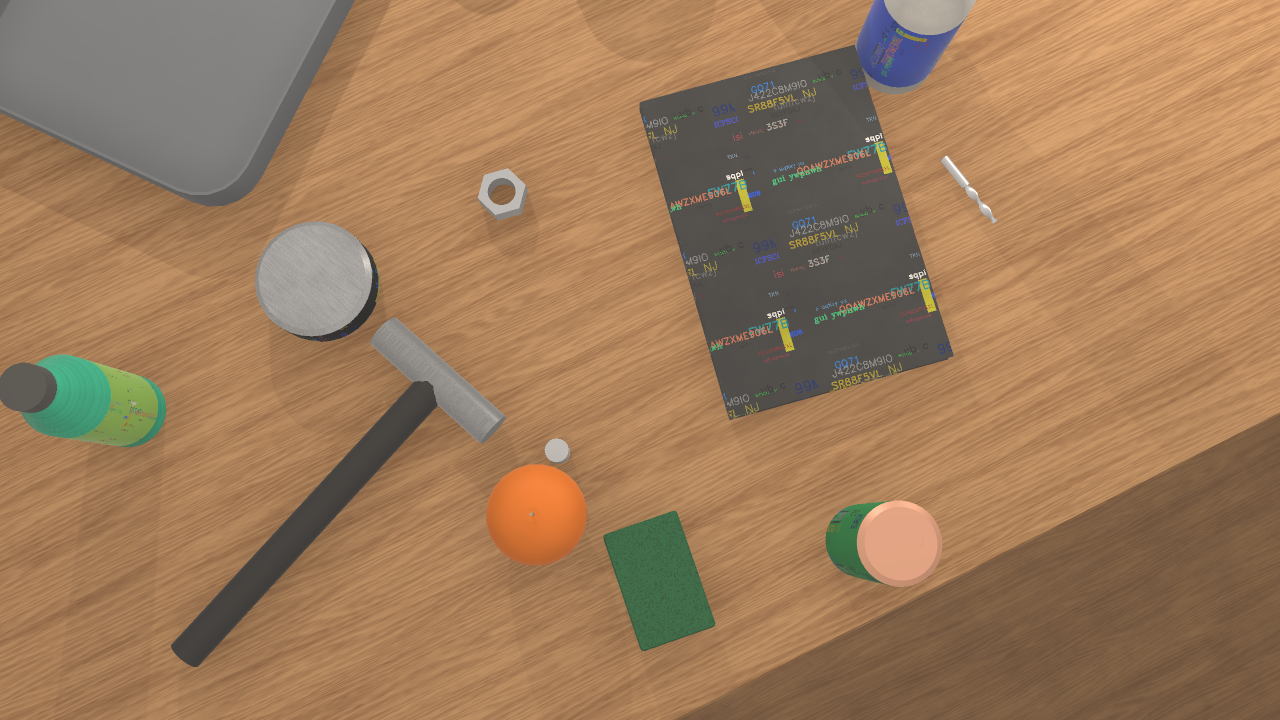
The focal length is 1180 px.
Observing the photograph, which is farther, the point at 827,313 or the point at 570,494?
the point at 827,313

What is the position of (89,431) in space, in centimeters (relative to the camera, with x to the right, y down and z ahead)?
(-36.3, 4.7, 77.8)

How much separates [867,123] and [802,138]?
0.166 ft

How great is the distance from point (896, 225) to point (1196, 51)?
28.0cm

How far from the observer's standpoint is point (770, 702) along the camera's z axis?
154.3cm

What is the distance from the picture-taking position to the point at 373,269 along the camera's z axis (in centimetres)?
86.4

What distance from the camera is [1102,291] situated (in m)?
0.886

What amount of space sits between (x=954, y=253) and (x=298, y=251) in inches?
19.14

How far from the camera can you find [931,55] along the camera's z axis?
0.837 m

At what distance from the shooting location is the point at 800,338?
0.864 metres

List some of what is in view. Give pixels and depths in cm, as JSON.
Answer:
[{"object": "cap", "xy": [557, 451], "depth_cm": 84.7}, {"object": "hammer", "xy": [345, 480], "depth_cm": 84.1}]

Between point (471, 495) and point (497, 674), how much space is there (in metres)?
0.130

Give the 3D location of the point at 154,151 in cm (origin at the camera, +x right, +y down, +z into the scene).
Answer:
(-37.0, -15.9, 89.8)

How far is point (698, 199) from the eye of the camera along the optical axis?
2.882 ft

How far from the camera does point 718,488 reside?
2.839ft

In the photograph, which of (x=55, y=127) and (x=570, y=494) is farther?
(x=55, y=127)

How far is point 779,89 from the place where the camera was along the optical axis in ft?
2.921
